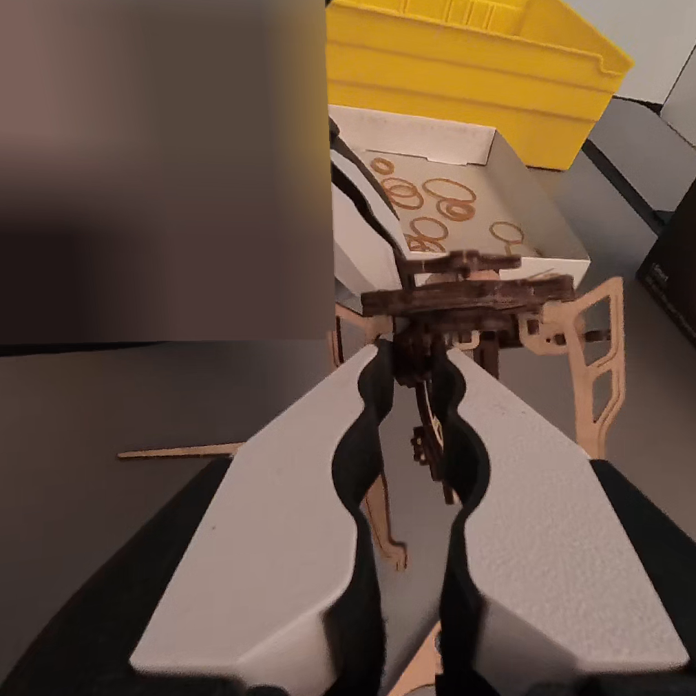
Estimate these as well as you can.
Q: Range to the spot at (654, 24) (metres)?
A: It's about 2.856 metres away.
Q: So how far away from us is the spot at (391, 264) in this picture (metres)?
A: Looks like 0.181 metres.
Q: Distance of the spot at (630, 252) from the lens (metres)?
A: 0.443 metres from the camera.
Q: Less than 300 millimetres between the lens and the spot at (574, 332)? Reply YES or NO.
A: YES
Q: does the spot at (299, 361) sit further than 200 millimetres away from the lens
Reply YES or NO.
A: YES
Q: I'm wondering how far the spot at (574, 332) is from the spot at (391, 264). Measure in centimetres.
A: Roughly 6.5 centimetres.
